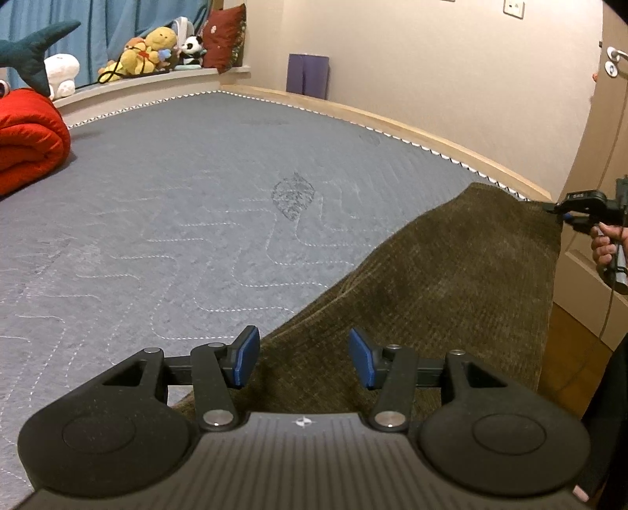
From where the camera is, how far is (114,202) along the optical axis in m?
0.38

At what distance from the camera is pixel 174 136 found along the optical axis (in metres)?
0.64

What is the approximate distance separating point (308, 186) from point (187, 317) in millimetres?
301

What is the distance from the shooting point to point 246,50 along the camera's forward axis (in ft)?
3.92

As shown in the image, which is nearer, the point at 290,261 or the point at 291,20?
the point at 290,261

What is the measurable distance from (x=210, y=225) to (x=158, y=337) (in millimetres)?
170

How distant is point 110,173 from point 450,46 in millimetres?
1245

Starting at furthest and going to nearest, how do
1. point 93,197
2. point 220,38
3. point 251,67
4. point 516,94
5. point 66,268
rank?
point 251,67, point 220,38, point 516,94, point 93,197, point 66,268

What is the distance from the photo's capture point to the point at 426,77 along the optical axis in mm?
972

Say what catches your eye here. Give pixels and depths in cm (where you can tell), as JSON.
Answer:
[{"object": "olive-brown corduroy pants", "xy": [451, 283]}, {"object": "door", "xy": [612, 117]}, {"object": "grey mattress", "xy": [176, 204], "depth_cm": 38.1}, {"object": "rolled red blanket", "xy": [28, 137]}, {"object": "red cushion", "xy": [223, 35], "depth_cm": 106.5}]

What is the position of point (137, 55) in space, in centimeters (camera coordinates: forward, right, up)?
(95.7, -80.7, 97.6)

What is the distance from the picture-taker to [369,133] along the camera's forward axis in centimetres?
78.8

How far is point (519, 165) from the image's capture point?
89.2 cm

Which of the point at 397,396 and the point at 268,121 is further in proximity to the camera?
the point at 268,121

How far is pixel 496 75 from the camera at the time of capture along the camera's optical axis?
2.561ft

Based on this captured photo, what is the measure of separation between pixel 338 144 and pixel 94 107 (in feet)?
3.37

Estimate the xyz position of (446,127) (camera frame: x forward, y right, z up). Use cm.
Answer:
(103.3, 58.3, 55.4)

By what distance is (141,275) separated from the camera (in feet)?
0.87
